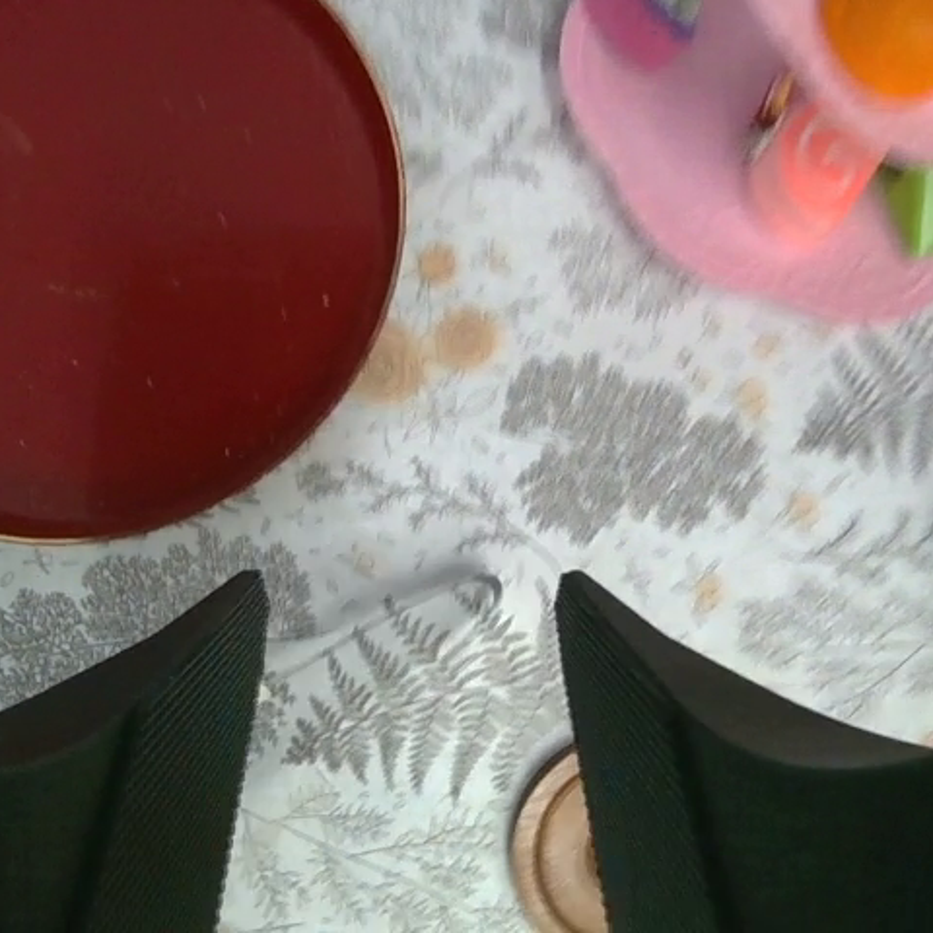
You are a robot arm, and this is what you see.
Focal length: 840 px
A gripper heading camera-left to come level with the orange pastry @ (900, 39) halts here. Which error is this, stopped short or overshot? Overshot
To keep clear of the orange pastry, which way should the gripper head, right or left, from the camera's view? Left
